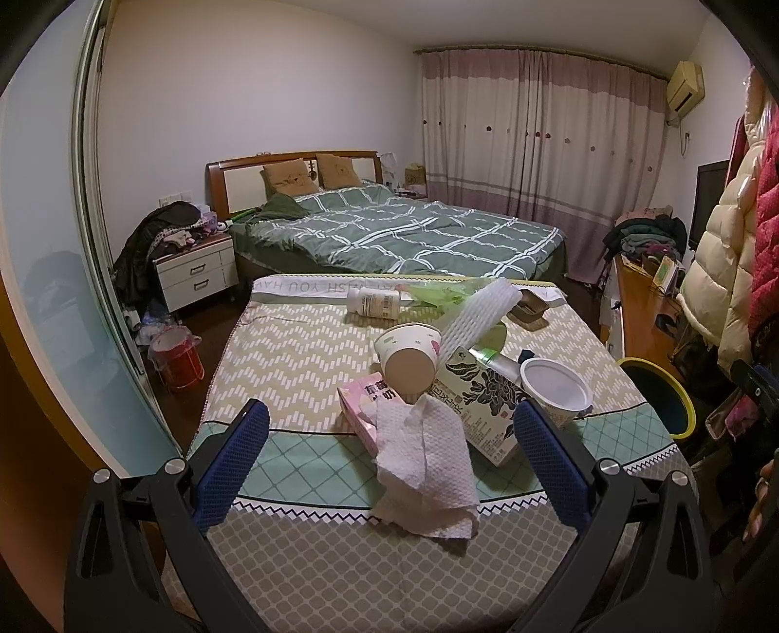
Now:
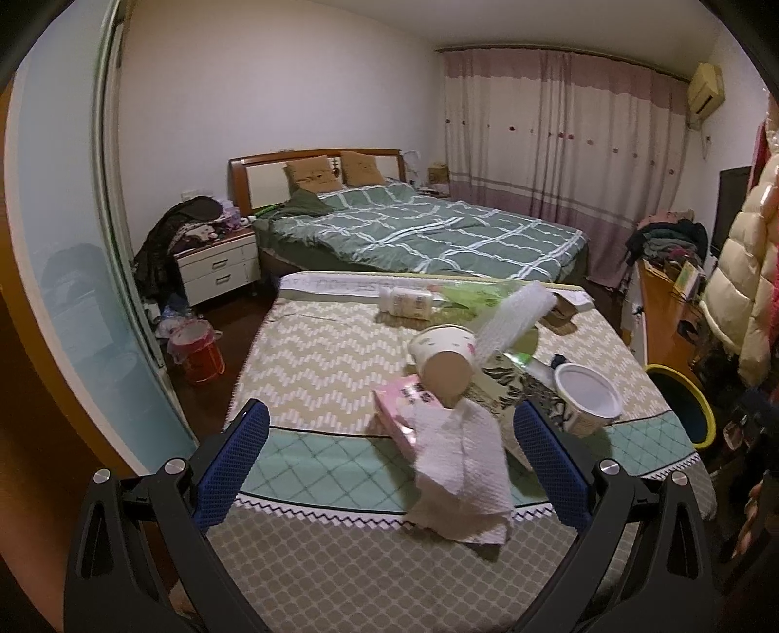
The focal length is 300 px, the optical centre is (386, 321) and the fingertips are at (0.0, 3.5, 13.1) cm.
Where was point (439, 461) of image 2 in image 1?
[400, 456]
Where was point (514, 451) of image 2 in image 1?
[480, 446]
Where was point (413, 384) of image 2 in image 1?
[376, 382]
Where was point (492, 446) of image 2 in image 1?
[455, 441]
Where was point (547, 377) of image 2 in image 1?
[514, 372]
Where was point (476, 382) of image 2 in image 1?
[439, 379]
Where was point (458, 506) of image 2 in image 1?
[421, 501]
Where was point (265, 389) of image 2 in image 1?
[236, 390]
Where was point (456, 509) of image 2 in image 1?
[420, 503]
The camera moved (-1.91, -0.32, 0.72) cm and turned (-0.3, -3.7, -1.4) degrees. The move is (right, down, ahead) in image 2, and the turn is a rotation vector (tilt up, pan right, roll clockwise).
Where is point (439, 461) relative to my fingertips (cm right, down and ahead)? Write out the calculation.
Same point in image 1: (400, 456)
Lens distortion: too large to triangulate
Depth ≈ 21.9 cm
Right of the camera ≈ 4.2 cm
Down from the camera ≈ 11.2 cm
Offset = (right, down, depth) - fingertips = (4.2, 11.2, 21.9) - (0.0, 3.5, 13.1) = (4.2, 7.7, 8.8) cm
Between the fingers? no
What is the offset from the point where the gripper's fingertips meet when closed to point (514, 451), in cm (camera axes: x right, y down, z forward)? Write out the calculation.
Same point in image 1: (480, 446)
Lens distortion: too large to triangulate
Depth ≈ 24.8 cm
Right of the camera ≈ 12.3 cm
Down from the camera ≈ 12.5 cm
Offset = (right, down, depth) - fingertips = (12.3, 12.5, 24.8) - (0.0, 3.5, 13.1) = (12.3, 9.0, 11.7) cm
Between the fingers? no
